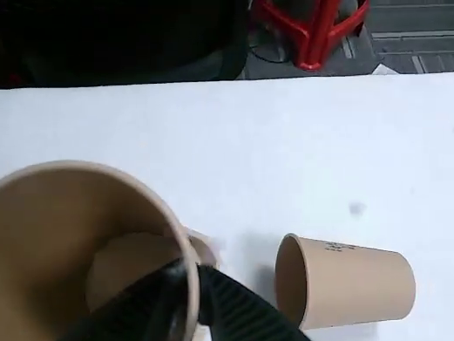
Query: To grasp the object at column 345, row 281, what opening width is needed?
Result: Probably around 58 mm.
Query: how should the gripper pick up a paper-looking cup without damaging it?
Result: close on its sides gently and stop at light contact so the thin wall doesn't get crushed.
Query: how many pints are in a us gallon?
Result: eight pints
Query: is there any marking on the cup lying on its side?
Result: yes, small dark printing near the rim
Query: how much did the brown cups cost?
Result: can't tell from the photo
